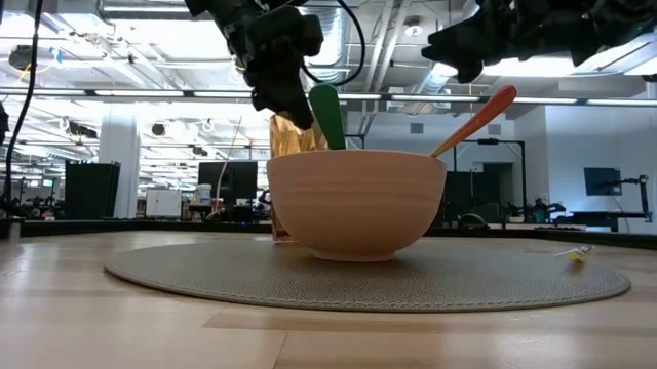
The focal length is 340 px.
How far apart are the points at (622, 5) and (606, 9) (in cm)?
1.6
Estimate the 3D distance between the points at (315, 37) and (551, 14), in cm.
29.9
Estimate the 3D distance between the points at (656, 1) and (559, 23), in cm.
9.6
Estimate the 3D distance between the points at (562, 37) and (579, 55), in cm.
4.4
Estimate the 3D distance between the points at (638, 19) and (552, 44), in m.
0.08
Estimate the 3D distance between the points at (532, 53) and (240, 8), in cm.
37.8
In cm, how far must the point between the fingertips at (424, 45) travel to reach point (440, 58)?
3.5
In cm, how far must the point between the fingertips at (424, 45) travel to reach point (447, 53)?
4.2
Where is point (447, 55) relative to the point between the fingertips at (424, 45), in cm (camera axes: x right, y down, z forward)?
3.7, 0.6, 1.9
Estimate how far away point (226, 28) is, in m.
0.39
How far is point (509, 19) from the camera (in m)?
0.39
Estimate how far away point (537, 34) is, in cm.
42.2
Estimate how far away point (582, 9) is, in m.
0.42
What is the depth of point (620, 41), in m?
0.43
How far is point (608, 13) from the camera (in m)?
0.41
